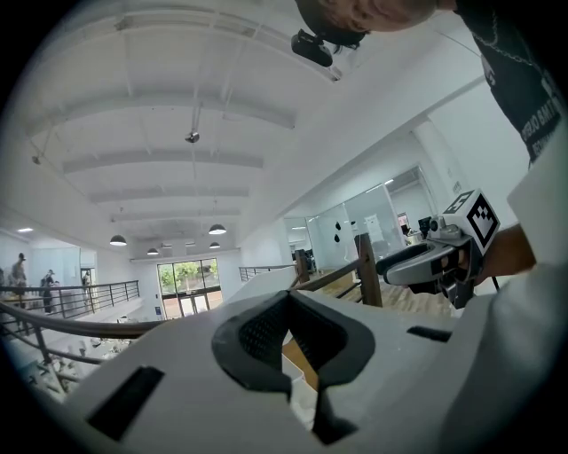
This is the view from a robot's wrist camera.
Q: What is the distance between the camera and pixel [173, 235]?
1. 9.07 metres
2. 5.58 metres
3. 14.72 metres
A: 2. 5.58 metres
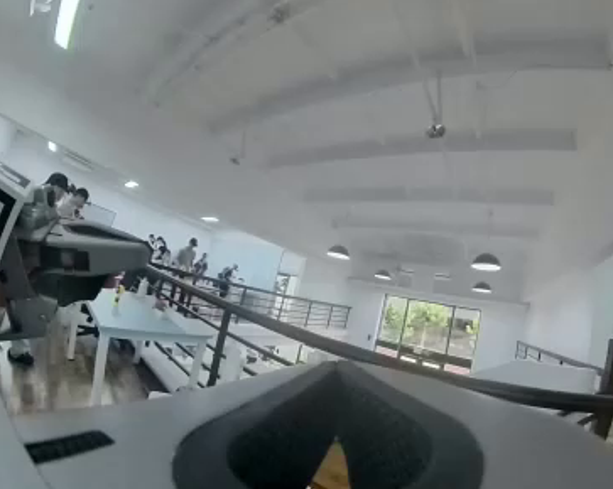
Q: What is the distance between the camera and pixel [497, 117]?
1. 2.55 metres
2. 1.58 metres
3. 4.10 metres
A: 1. 2.55 metres
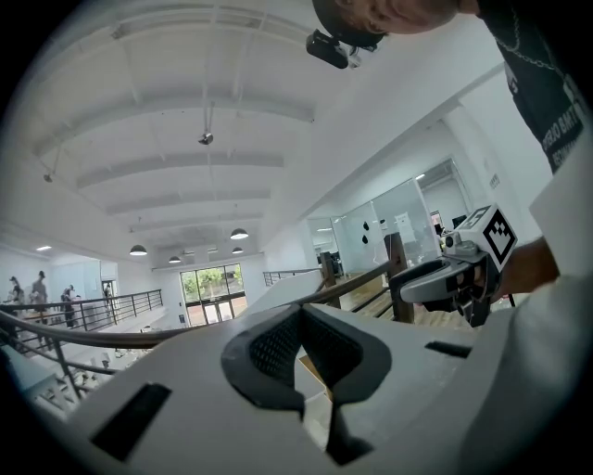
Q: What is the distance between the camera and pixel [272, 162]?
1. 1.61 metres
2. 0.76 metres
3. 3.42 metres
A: 3. 3.42 metres
